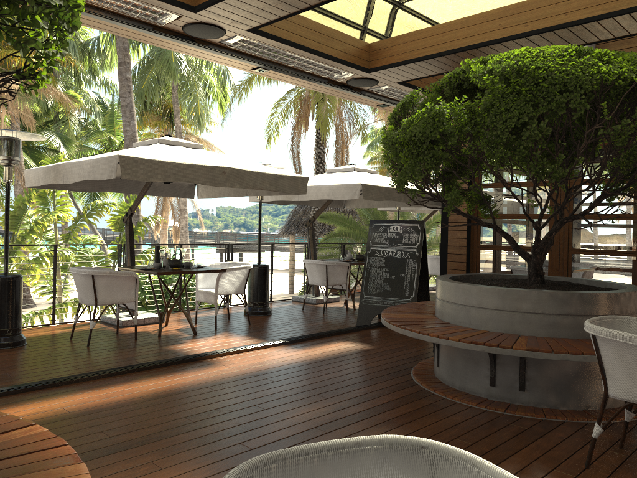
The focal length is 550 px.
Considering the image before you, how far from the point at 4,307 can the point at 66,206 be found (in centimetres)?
800

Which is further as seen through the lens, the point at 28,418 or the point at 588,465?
the point at 28,418

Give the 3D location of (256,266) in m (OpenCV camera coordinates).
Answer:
(-0.88, 0.54, 7.85)

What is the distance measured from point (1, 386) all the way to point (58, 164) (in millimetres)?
2528

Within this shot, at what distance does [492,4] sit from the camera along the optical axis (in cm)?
632

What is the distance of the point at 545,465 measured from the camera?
300 cm

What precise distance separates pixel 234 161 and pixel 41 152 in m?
28.8

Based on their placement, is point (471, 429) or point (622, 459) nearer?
point (622, 459)

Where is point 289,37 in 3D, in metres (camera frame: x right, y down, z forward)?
(-0.27, -1.78, 5.16)

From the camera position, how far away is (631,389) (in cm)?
279

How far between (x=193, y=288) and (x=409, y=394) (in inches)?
380

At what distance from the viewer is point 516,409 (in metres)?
3.88

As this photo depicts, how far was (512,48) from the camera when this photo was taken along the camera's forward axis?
16.9ft

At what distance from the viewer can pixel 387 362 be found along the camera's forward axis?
5241mm

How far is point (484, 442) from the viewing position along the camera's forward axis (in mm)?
3307

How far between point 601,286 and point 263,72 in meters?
4.02

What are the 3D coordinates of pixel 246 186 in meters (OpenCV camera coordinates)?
(-0.77, -0.45, 5.92)

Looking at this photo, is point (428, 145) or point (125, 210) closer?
point (428, 145)

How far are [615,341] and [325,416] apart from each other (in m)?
1.84

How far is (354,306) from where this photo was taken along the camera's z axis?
8638 millimetres

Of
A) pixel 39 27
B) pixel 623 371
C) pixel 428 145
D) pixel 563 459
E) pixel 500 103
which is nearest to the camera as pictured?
pixel 39 27

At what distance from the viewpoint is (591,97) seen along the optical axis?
3351 millimetres

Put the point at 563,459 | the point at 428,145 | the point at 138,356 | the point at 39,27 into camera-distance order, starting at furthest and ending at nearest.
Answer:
the point at 138,356, the point at 428,145, the point at 563,459, the point at 39,27
